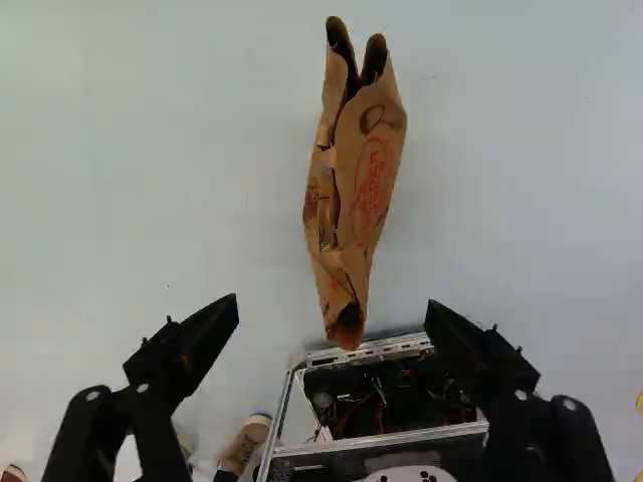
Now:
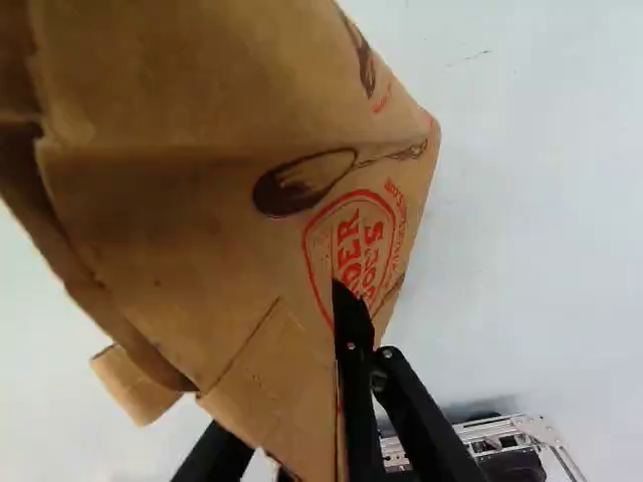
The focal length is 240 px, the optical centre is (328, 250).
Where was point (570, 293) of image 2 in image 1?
[498, 235]
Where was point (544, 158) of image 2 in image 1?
[473, 141]
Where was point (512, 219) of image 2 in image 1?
[455, 180]
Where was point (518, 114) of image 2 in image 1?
[456, 114]
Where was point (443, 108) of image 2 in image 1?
[410, 108]
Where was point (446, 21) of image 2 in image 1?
[412, 58]
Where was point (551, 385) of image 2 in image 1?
[492, 309]
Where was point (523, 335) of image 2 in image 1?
[468, 267]
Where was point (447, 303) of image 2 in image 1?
[415, 239]
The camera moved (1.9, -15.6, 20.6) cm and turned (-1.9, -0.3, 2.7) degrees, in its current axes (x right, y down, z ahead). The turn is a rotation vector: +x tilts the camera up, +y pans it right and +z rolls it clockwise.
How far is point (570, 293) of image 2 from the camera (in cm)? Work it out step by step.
Same point in image 1: (498, 235)
Lens distortion: too large to triangulate
Estimated depth ≈ 40.8 cm
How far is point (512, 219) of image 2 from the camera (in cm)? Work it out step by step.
Same point in image 1: (455, 180)
Lens distortion: small
Without the rotation = (455, 180) rotated by (1.9, 0.3, -2.7) degrees = (454, 165)
Parallax in x = 454 - 512 = -58 px
Pixels from centre = 454 - 328 = 126 px
Depth = (focal length × move right - pixels from centre × move ahead) / parallax = (240 × 1.9 - 126 × 20.6) / (-58) = (456 - 2595.6) / (-58) = -2139.6 / (-58) = 36.9 cm
